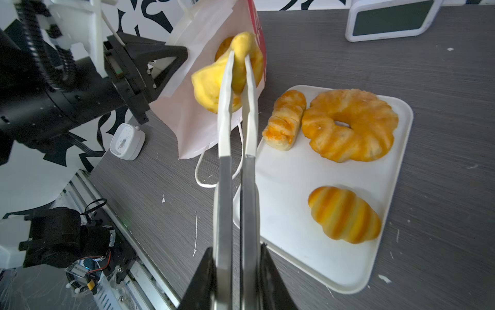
**If this photo were rotated 180 degrees, which side of the yellow croissant at pixel (x=211, y=83) would the striped croissant at pixel (x=344, y=214) be on: right or left?**
left

**Scanning the photo from top to bottom, do you reach the ridged roll before the striped croissant at pixel (x=344, y=214)?**
yes

**Adding atmospheric haze in post, where far objects fade toward gray, which of the ridged roll or the yellow croissant at pixel (x=211, y=83) would fade more toward gray?**
the ridged roll

**To focus on the striped croissant at pixel (x=344, y=214) instead of the yellow croissant at pixel (x=211, y=83), should a photographer set the lens nearer or farther?**
farther

**Of the two upright gridlines in a rule-of-thirds overlay, which one, left or right, is closer to the striped croissant at pixel (x=344, y=214)?**
right

